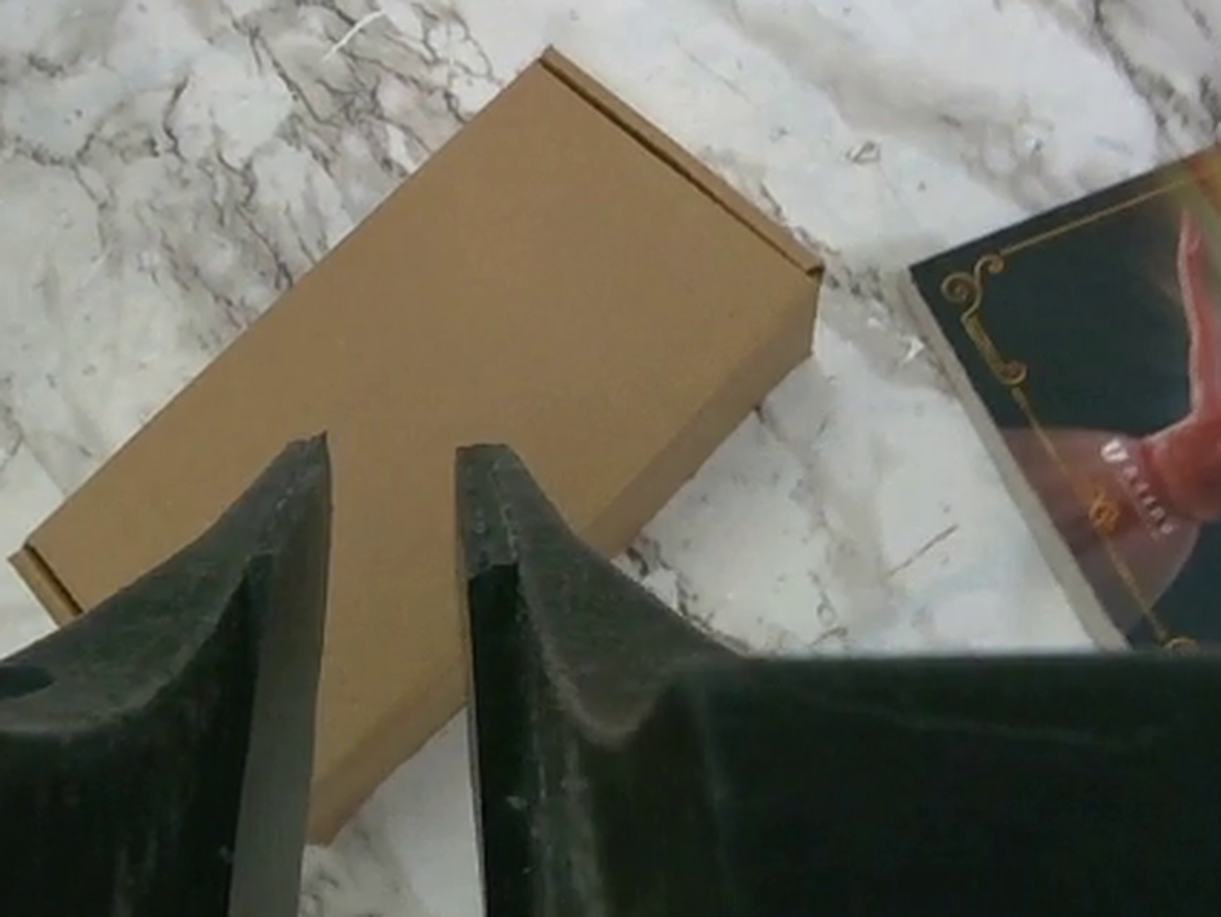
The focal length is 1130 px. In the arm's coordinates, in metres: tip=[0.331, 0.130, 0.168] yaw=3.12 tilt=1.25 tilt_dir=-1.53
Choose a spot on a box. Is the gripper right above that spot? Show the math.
Box: pixel (563, 296)
Spot straight below the gripper: (506, 605)
Error right in the picture: about 0.021 m
Error up in the picture: about 0.062 m
Picture right, in the arm's axes = (cos(yaw), sin(yaw)) = (cos(3.12), sin(3.12)) = (-1.000, 0.022)
Picture up, in the arm's axes = (-sin(yaw), cos(yaw)) = (-0.022, -1.000)
Move = error right * picture right + error up * picture up = 0.021 * (-1.000, 0.022) + 0.062 * (-0.022, -1.000) = (-0.022, -0.062) m
Target = tip + move = (0.331, 0.130) + (-0.022, -0.062) = (0.309, 0.068) m
Length of the move = sqrt((-0.022)^2 + (-0.062)^2) = 0.066 m
Lined up (within 0.02 m)? 0.066 >= 0.02, so no
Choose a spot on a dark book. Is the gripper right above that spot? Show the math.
Dark book: pixel (1147, 339)
Spot straight below the gripper: (506, 605)
Error right in the picture: about 0.163 m
Error up in the picture: about 0.058 m
Picture right, in the arm's axes = (cos(yaw), sin(yaw)) = (cos(3.12), sin(3.12)) = (-1.000, 0.022)
Picture up, in the arm's axes = (-sin(yaw), cos(yaw)) = (-0.022, -1.000)
Move = error right * picture right + error up * picture up = 0.163 * (-1.000, 0.022) + 0.058 * (-0.022, -1.000) = (-0.164, -0.054) m
Target = tip + move = (0.331, 0.130) + (-0.164, -0.054) = (0.167, 0.076) m
Length of the move = sqrt((-0.164)^2 + (-0.054)^2) = 0.173 m
Lined up (within 0.02 m)? 0.173 >= 0.02, so no
